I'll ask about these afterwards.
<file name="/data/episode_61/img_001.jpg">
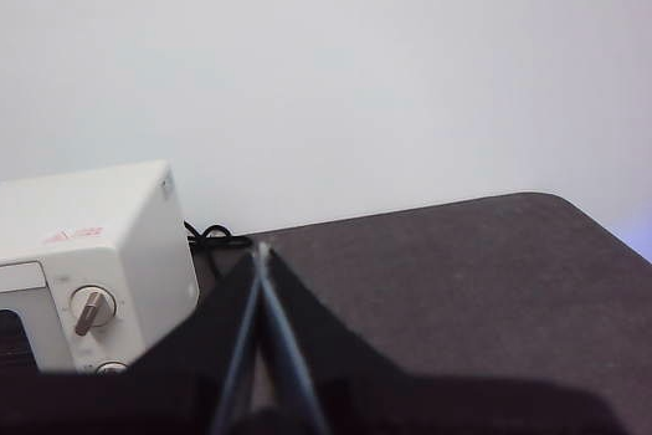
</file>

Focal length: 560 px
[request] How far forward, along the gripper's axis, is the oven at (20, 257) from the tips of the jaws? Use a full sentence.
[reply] The oven at (20, 257) lies ahead of the gripper tips, along the gripper axis, by 10.6 in.
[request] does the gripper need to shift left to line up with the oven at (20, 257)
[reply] yes
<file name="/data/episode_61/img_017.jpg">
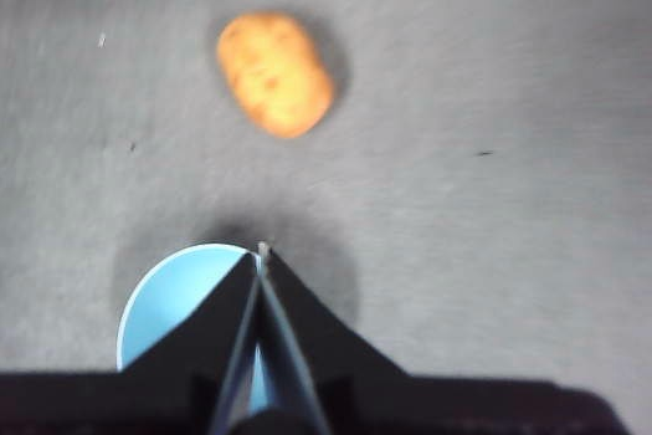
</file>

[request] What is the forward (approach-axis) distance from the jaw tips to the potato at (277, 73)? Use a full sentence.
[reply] Along where the gripper points, the separation between its tips and the potato at (277, 73) is 8.8 in.
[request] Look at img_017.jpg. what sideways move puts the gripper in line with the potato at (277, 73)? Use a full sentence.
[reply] The side-to-side move that centers the gripper on the potato at (277, 73) is 0.3 in to the right.
